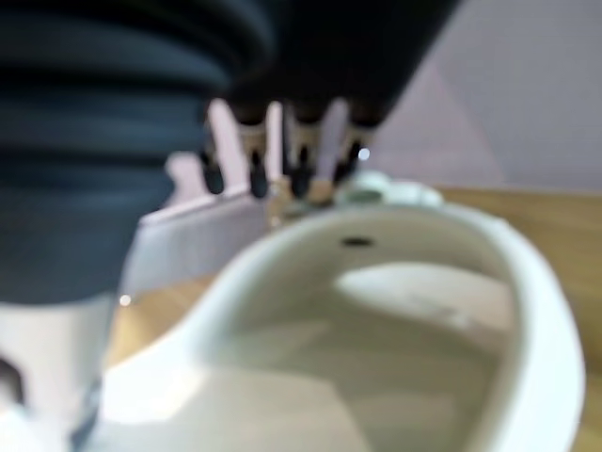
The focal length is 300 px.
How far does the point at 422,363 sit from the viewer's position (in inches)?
4.67

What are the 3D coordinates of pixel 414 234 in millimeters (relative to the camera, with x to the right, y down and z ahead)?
(53, -3, 123)

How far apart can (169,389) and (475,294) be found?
5.00 inches

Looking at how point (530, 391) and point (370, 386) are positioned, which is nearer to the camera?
point (530, 391)

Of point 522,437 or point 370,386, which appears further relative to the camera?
point 370,386

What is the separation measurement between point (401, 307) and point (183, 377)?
99 mm

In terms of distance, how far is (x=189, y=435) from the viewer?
11.2cm

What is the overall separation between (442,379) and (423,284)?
3.8 centimetres

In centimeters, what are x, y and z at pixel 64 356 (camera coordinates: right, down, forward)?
(-5.2, 2.7, 7.0)

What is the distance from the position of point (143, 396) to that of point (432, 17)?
0.155 metres

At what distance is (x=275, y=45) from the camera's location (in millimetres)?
63

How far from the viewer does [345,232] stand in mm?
135

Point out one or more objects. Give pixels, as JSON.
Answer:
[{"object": "slipper", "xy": [376, 358]}]

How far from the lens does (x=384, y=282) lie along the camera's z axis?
0.141m

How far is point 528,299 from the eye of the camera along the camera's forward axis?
81 mm

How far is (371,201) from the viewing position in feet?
0.446

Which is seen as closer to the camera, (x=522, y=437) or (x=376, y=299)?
(x=522, y=437)

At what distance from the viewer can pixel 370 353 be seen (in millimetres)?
127
